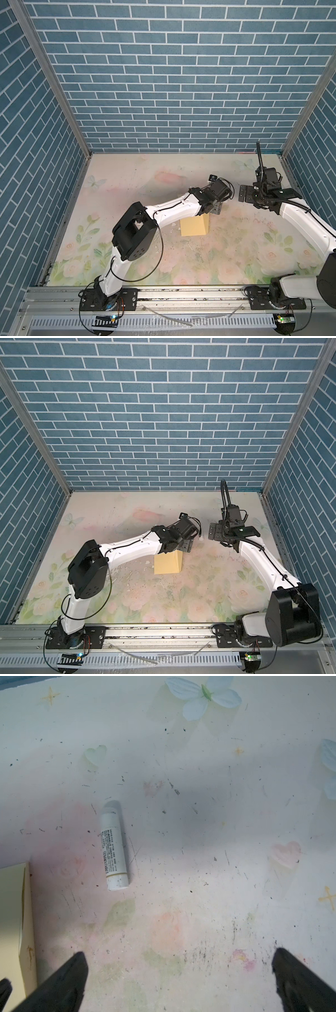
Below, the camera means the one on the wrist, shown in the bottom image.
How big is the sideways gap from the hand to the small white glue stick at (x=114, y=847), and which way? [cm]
7 to the left
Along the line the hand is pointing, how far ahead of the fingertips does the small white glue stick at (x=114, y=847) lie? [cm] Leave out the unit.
15
